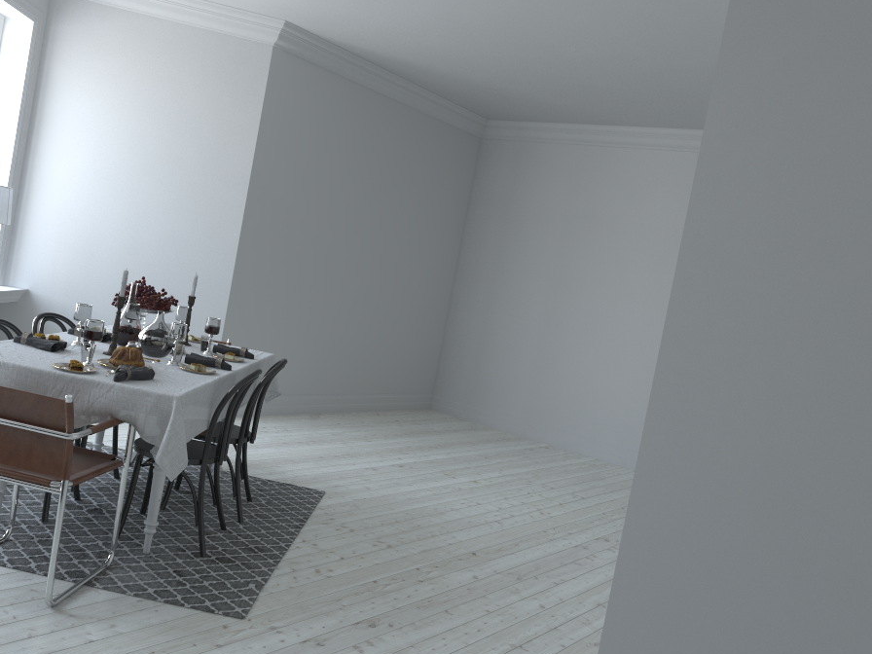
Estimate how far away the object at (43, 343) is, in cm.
414.2
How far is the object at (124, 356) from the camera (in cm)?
402.9
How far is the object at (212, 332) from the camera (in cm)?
497.4
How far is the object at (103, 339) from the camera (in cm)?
475.4
